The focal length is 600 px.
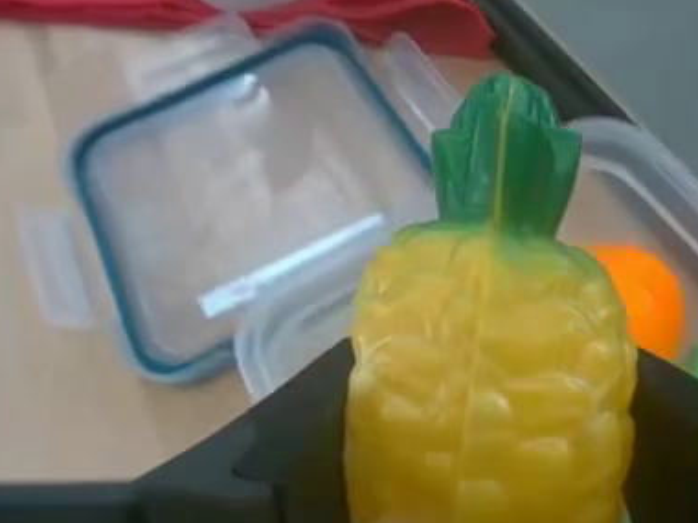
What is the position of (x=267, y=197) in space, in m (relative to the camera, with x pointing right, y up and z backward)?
(-0.041, 0.033, -0.314)

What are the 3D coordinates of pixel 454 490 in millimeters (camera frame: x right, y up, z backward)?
(14, -30, -77)

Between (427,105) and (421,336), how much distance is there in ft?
0.827

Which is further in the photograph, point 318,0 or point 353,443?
point 318,0

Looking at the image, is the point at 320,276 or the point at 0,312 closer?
the point at 320,276

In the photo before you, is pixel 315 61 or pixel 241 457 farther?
pixel 315 61

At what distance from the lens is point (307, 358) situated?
0.208 metres

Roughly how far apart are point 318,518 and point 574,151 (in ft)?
0.225

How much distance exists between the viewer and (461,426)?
0.253ft

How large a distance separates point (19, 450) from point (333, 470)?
24.7 cm

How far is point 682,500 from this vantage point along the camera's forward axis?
0.069 meters

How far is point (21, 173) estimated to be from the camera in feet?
1.177

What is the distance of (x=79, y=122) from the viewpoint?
0.371m

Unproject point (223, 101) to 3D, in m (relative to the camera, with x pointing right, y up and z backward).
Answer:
(-0.070, 0.091, -0.352)

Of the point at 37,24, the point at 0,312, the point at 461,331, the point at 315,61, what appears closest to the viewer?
the point at 461,331

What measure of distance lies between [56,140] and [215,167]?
0.350ft

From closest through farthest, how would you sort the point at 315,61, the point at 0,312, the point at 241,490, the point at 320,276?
1. the point at 241,490
2. the point at 320,276
3. the point at 0,312
4. the point at 315,61

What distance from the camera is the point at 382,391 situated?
3.24 inches

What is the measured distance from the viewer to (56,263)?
12.66 inches

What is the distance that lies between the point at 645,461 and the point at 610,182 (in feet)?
0.581

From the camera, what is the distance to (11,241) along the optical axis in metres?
0.336

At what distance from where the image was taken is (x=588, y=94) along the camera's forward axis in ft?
0.955

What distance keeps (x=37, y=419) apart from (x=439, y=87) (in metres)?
0.248
